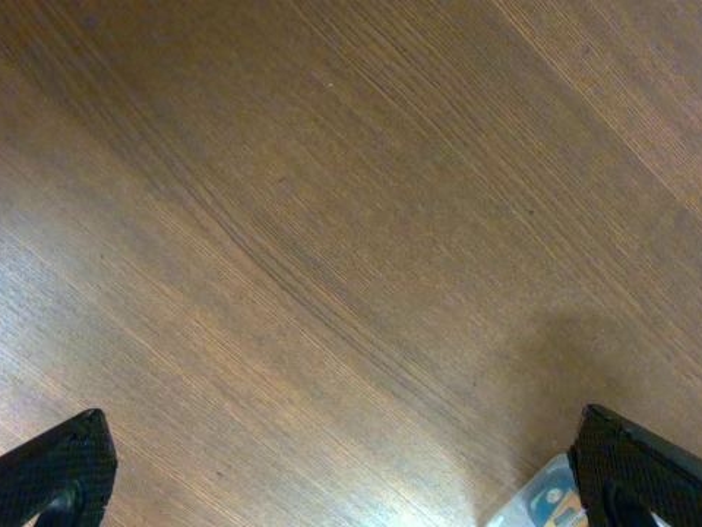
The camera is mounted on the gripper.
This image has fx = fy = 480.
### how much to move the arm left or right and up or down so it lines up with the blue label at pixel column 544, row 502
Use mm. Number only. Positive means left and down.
(-161, 271)

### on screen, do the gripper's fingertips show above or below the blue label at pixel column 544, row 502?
above

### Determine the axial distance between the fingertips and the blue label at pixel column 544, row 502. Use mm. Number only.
189

